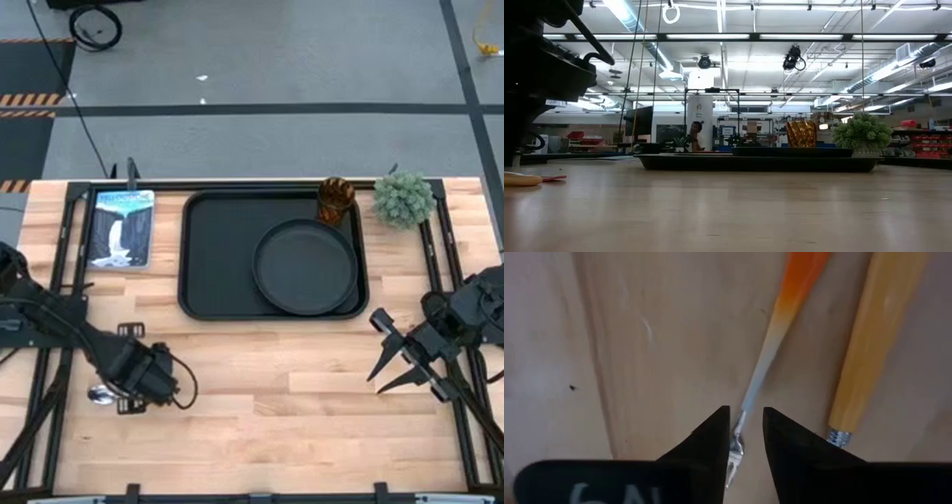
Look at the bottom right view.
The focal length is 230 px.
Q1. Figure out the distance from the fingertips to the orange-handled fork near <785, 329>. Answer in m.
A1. 0.046 meters, roughly.

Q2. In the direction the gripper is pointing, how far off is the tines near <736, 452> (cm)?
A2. Close to 2.6 centimeters.

